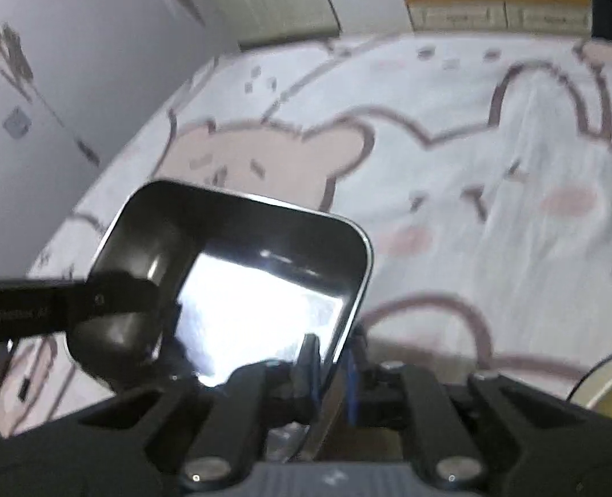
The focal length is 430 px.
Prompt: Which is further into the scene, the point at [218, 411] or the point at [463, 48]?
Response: The point at [463, 48].

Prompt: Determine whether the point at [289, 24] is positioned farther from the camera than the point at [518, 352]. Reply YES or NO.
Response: YES.

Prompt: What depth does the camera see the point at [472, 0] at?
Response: 66.2 inches.

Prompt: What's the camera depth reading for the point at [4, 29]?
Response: 25.6 inches.

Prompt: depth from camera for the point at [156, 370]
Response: 7.5 inches.

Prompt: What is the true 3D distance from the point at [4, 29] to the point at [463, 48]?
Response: 35.3 inches.

